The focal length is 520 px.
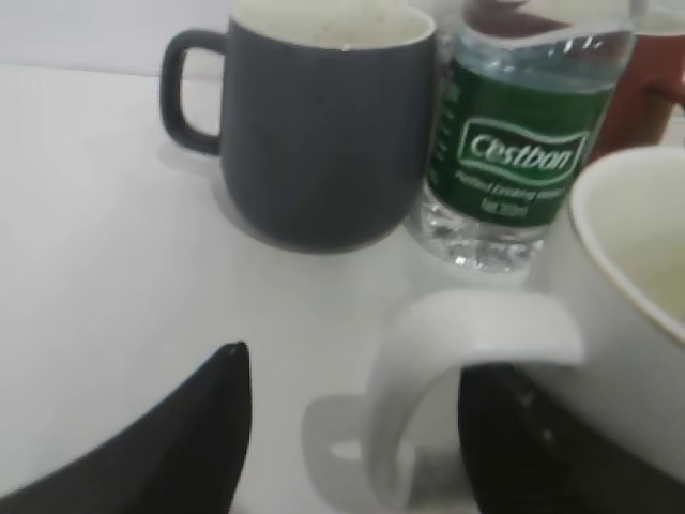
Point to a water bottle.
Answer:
[519, 139]

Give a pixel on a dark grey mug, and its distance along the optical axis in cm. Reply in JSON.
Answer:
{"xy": [320, 117], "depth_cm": 18.1}

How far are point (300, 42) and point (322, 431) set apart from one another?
121 millimetres

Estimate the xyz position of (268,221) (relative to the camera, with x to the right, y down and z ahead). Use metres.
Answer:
(-0.030, -0.007, 0.211)

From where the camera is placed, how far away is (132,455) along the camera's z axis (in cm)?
7.4

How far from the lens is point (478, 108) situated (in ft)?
0.601

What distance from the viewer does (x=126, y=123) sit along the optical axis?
301 millimetres

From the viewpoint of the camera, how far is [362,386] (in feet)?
0.543

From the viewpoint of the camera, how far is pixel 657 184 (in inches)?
4.63

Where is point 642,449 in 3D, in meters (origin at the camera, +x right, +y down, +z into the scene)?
(0.044, 0.031, 0.078)

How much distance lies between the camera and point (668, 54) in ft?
0.729

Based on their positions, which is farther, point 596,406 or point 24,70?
point 24,70

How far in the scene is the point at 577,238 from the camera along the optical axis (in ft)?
0.296

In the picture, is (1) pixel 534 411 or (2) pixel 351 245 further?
(2) pixel 351 245

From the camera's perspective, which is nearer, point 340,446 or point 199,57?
point 340,446

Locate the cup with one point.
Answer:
(632,280)

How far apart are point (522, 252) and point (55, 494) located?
180 millimetres

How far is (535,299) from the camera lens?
0.096 m

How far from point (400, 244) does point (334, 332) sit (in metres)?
0.061

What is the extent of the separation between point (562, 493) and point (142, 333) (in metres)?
0.144
